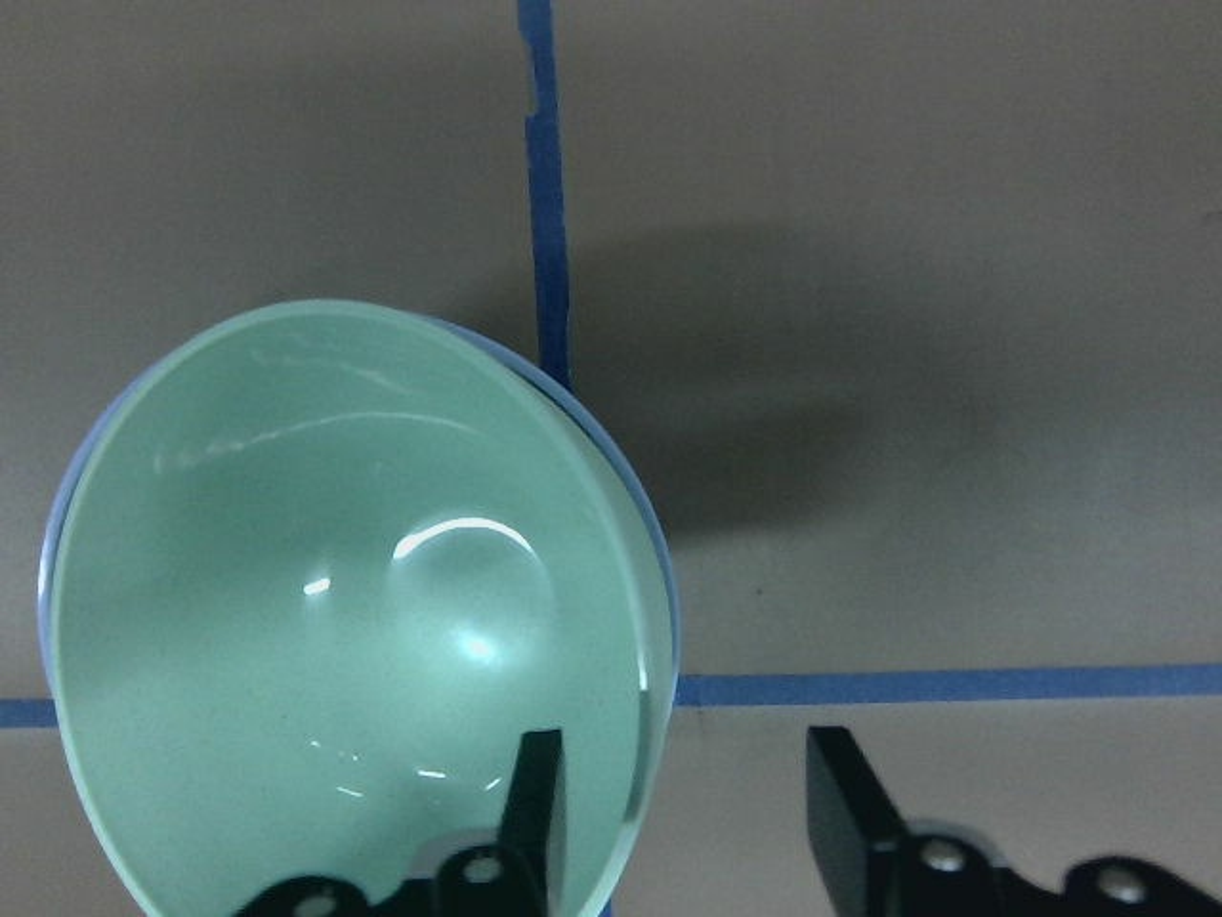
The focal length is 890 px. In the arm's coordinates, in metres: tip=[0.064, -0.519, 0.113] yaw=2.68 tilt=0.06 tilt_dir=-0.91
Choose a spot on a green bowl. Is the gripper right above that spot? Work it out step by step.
Green bowl: at (344, 610)
Where the gripper would land: (678, 614)
Error right in the image: about -0.098 m
Error up in the image: about 0.007 m
Image right, in the arm's axes = (cos(yaw), sin(yaw)) = (cos(2.68), sin(2.68)) = (-0.895, 0.445)
Image up, in the arm's axes = (-sin(yaw), cos(yaw)) = (-0.445, -0.895)
Move = error right * image right + error up * image up = -0.098 * (-0.895, 0.445) + 0.007 * (-0.445, -0.895) = (0.085, -0.050) m
New position = tip + move = (0.064, -0.519) + (0.085, -0.050) = (0.149, -0.569) m
Distance to move = sqrt(0.085^2 + (-0.050)^2) = 0.099 m
Lined up (within 0.02 m)? 0.099 >= 0.02, so no
